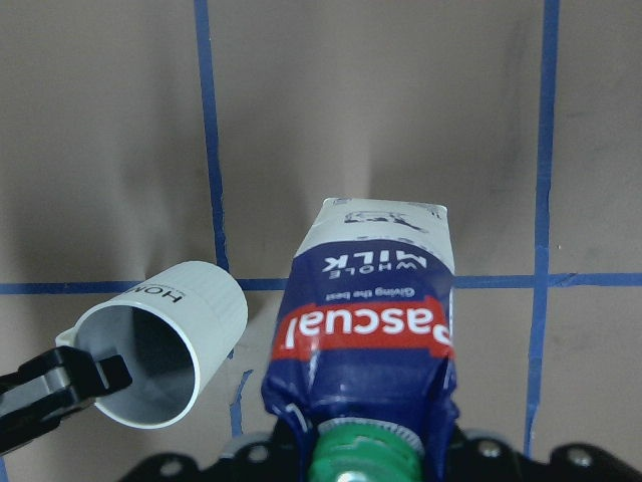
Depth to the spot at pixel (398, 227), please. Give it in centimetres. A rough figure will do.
20 cm.
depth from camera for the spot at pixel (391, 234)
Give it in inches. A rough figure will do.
7 in.
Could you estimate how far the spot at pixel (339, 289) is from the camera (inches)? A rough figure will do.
6 in.
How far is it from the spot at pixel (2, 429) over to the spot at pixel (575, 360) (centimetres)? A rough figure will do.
38 cm.
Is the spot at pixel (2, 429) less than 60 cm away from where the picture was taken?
Yes.
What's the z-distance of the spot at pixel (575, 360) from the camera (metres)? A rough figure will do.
0.36 m.
